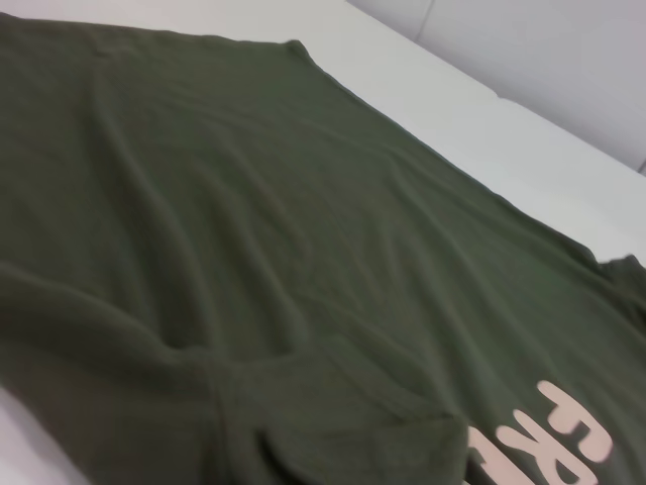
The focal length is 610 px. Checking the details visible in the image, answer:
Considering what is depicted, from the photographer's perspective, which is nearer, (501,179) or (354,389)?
(354,389)

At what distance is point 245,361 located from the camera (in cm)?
28.5

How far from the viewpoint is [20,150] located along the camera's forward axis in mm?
363

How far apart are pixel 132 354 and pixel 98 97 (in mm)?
261

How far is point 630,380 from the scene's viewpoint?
1.244 ft

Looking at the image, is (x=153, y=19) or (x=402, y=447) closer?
(x=402, y=447)

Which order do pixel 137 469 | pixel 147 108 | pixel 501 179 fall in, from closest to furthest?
pixel 137 469 → pixel 147 108 → pixel 501 179

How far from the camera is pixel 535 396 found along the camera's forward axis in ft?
1.114

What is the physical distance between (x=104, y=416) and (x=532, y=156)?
1.947ft

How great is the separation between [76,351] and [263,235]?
0.155 m

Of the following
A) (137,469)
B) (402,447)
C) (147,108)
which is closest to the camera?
(137,469)

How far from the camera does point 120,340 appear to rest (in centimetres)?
24.2

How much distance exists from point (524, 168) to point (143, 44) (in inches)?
15.73

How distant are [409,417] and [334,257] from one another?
0.125 m

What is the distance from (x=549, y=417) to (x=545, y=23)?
70.5cm

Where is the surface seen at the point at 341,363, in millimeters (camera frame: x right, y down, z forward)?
(12, 58, 306)

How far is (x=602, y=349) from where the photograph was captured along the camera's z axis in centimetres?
40.0

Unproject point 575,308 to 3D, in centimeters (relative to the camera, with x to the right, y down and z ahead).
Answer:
(18.1, 4.3, 43.3)

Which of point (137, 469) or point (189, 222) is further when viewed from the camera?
point (189, 222)

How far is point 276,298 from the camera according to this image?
326mm

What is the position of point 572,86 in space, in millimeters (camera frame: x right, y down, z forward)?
(357, -224, 866)

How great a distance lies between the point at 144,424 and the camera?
228 millimetres

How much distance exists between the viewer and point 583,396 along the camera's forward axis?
1.154ft
